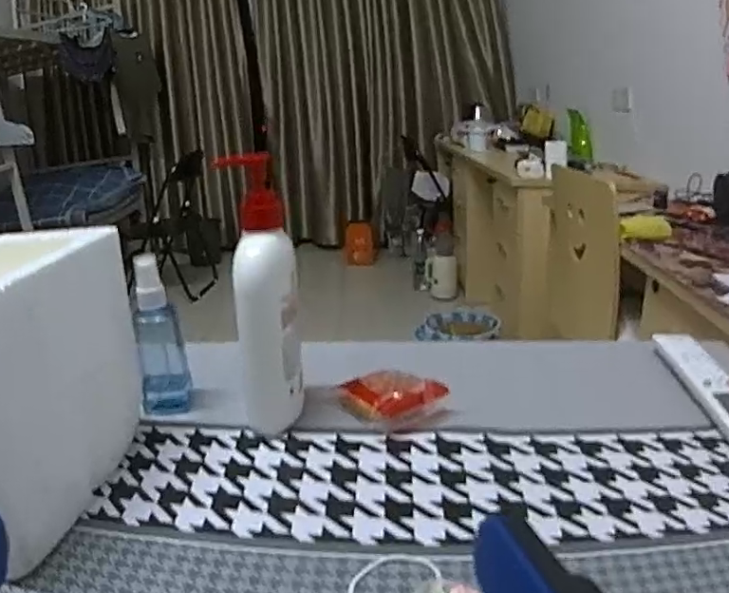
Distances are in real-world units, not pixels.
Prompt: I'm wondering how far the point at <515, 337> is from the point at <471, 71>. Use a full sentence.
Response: As the crow flies, the point at <471, 71> to the point at <515, 337> is 237 centimeters.

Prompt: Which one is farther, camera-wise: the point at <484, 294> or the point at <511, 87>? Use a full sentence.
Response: Of the pair the point at <484, 294> and the point at <511, 87>, the one farther out is the point at <511, 87>.

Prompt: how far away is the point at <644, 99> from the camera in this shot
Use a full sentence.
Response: Looking through the camera, the point at <644, 99> is about 188 centimeters away.

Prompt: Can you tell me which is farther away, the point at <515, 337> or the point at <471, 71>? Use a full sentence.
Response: Checking the point at <515, 337> against the point at <471, 71>, the farther from the camera turns out to be the point at <471, 71>.

